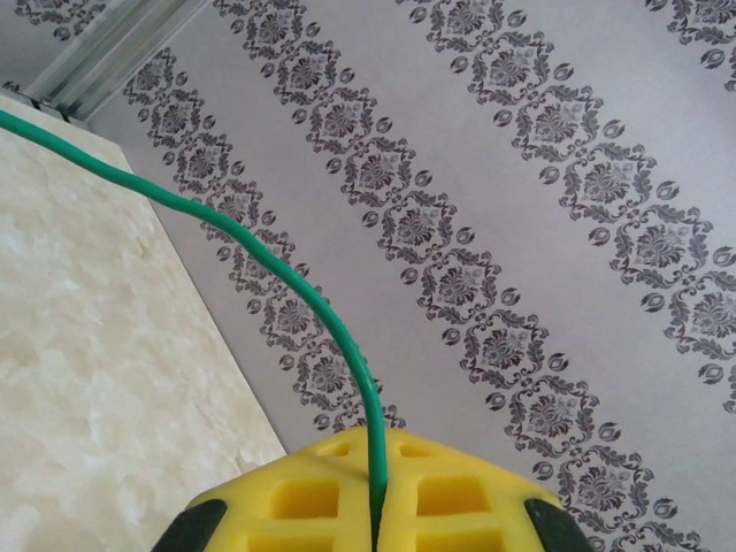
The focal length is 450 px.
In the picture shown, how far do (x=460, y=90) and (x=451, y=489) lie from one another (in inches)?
14.27

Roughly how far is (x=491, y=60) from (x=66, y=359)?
0.374m

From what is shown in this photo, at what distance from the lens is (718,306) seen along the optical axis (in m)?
0.311

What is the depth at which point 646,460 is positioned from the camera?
31.7cm

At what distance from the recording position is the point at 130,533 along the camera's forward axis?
23.4 cm

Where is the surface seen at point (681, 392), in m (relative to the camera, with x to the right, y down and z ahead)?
(0.220, 0.078, 0.314)

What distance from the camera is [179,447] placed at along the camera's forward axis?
297 mm

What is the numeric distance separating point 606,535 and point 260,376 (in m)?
0.297

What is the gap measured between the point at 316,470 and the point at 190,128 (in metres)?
0.450

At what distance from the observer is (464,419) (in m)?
0.355

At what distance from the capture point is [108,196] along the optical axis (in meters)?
0.402

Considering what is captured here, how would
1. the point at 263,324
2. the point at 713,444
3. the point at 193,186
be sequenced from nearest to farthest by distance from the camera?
the point at 713,444 → the point at 263,324 → the point at 193,186

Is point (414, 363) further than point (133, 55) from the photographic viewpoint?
No

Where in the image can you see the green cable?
(313,297)

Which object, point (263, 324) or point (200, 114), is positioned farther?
point (200, 114)

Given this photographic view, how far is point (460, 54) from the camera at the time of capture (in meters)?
0.375

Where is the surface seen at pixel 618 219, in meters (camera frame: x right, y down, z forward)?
(0.185, -0.046, 0.333)

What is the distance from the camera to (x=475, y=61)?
0.371 meters
